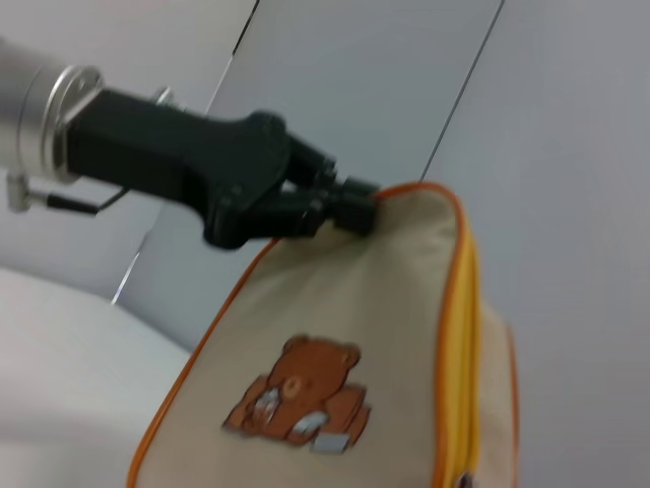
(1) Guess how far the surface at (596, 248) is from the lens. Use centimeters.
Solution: 56.1
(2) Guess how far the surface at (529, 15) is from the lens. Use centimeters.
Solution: 66.5
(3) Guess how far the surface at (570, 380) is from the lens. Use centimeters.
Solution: 54.2
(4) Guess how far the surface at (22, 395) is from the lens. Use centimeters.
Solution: 43.5
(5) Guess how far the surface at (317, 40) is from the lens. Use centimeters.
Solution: 83.2
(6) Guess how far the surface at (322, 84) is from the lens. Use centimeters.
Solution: 80.4
